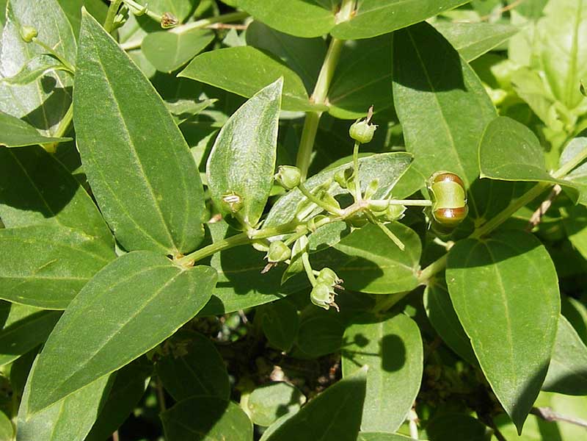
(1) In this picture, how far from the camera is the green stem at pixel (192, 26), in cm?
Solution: 23.3 cm.
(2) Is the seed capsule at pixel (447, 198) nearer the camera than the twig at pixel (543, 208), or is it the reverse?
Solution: The seed capsule.
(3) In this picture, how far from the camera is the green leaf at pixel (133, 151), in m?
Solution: 0.178 m.
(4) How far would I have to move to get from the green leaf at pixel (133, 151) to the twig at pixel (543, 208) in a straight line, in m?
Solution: 0.102 m.
